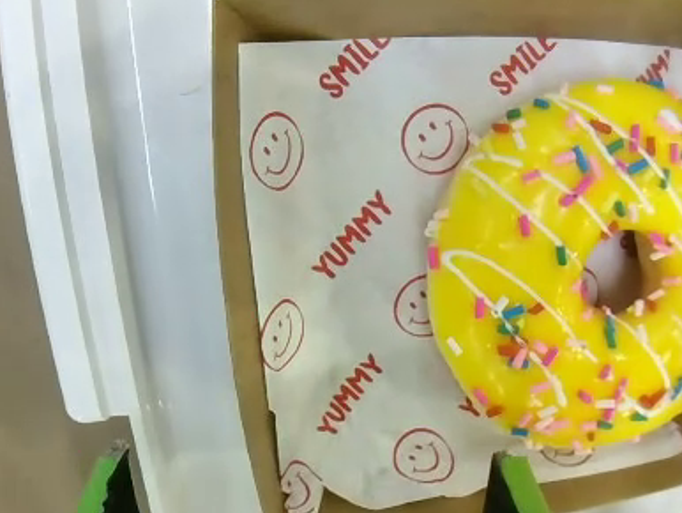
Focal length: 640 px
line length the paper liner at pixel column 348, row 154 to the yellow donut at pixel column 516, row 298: 5.4 cm
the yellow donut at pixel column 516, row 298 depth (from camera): 13.6 cm
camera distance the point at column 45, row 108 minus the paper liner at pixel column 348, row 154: -3.0 cm
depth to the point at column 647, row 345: 14.4 cm
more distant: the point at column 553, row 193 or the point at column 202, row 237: the point at column 202, row 237
